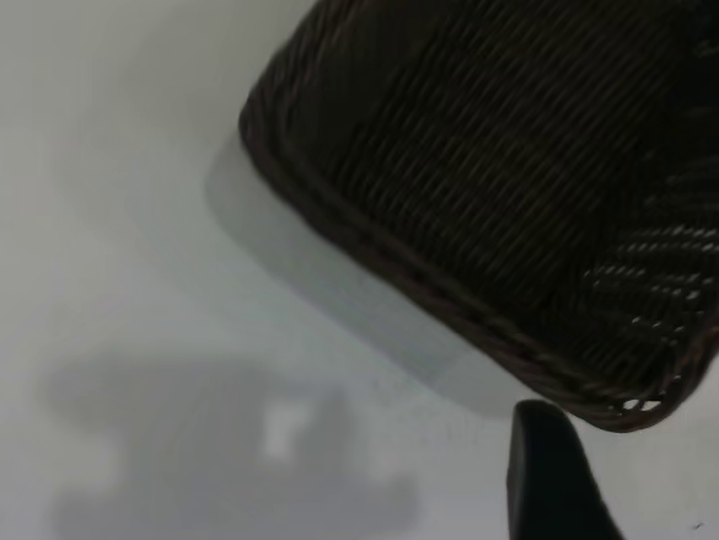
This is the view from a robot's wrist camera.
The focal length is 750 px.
Question: Camera distance of the point at x=449, y=367? Answer in cm. A rough figure will do.
Answer: I'd estimate 37 cm.

Question: Camera distance of the point at x=70, y=308? Answer in cm. A rough figure will do.
Answer: I'd estimate 34 cm.

Question: Camera distance of the point at x=690, y=393? Answer in cm. A rough figure will do.
Answer: I'd estimate 28 cm.

Question: Camera distance of the point at x=149, y=309? Answer in cm. A rough figure will do.
Answer: I'd estimate 34 cm.

Question: Camera distance of the point at x=479, y=26? Answer in cm. A rough figure will do.
Answer: I'd estimate 38 cm.

